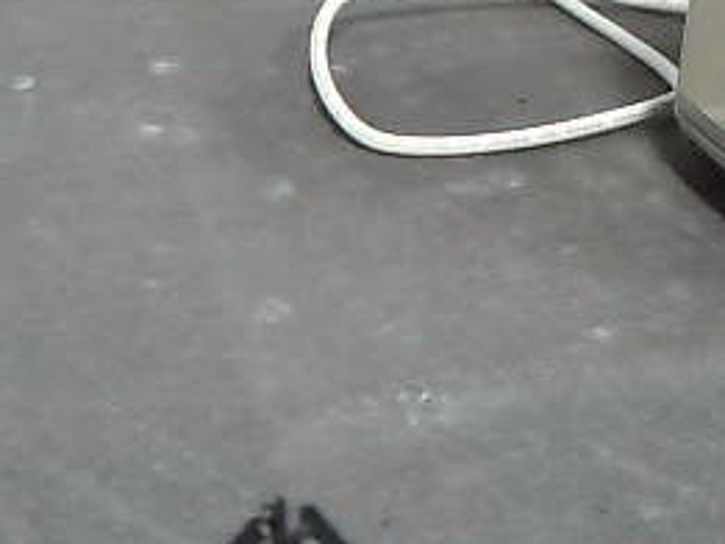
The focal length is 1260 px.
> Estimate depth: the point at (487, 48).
60.2 cm.
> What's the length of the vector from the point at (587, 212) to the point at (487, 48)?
16.6 cm.
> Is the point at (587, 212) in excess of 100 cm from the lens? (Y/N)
N.
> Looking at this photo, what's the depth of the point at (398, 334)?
39.2 cm.
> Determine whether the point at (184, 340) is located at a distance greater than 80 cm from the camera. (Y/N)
N.
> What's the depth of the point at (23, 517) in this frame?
31.9 cm.
